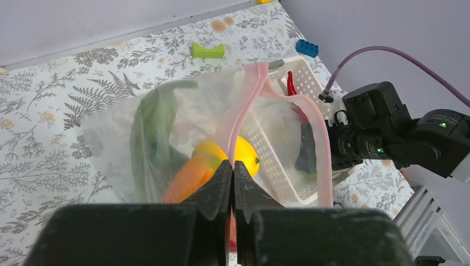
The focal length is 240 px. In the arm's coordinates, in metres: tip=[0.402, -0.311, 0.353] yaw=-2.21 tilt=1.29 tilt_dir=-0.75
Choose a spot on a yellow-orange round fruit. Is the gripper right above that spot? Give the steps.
Yellow-orange round fruit: at (247, 154)
Spot straight below the gripper: (171, 211)
Gap right in the picture ≈ 0.022 m
Gap up in the picture ≈ 0.018 m
Picture right, in the arm's axes = (cos(yaw), sin(yaw)) = (cos(-2.21), sin(-2.21)) = (-0.597, -0.803)
Picture up, in the arm's axes = (-sin(yaw), cos(yaw)) = (0.803, -0.597)
Move = gap right · picture right + gap up · picture up = 0.022 · (-0.597, -0.803) + 0.018 · (0.803, -0.597) = (0.001, -0.028) m
Goal = tip + move = (0.402, -0.311) + (0.001, -0.028) = (0.403, -0.339) m
Length of the move = √(0.001² + (-0.028)²) = 0.028 m
Lined up (within 0.02 m)? 0.028 ≥ 0.02, so no
